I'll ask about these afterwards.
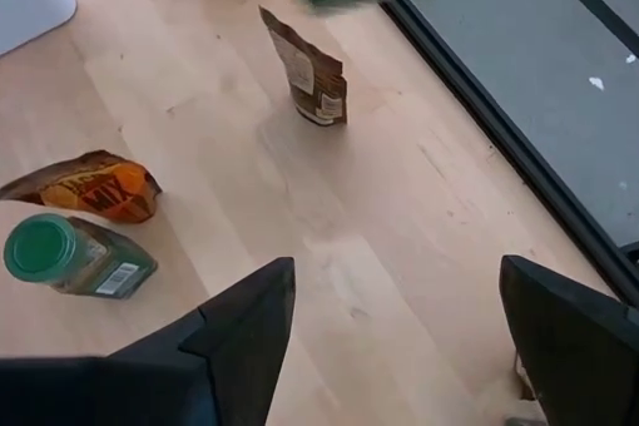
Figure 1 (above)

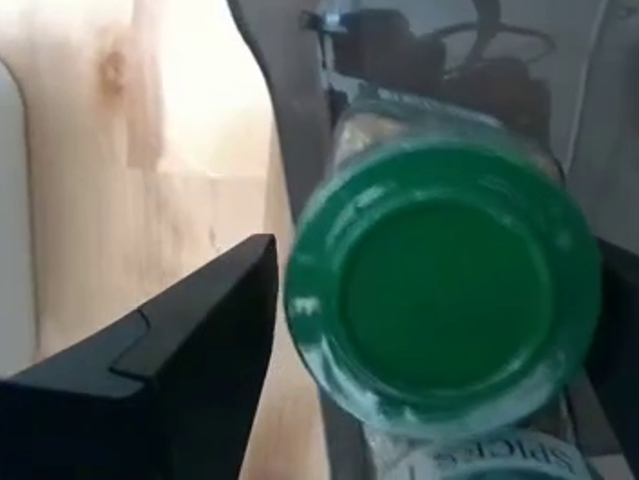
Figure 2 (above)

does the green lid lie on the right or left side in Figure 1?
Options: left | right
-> left
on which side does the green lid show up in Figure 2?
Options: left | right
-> right
